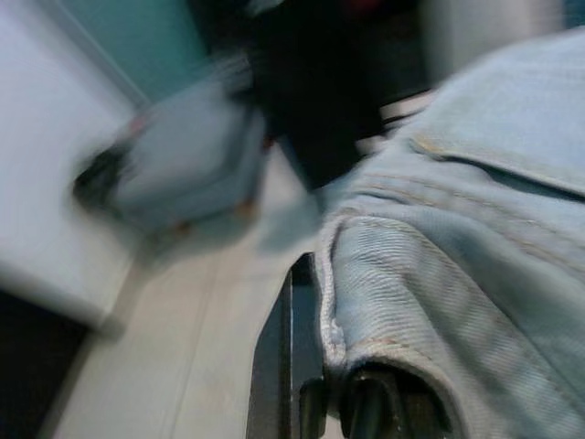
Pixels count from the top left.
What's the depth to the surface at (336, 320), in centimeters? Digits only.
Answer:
6.9
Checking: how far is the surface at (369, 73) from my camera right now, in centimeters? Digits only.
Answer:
91.8
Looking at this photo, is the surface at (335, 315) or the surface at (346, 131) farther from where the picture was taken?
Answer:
surface at (346, 131)
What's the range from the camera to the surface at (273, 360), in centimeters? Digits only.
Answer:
6.6
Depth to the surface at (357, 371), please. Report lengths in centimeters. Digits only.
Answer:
6.3
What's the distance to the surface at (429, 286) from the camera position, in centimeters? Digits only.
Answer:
7.8
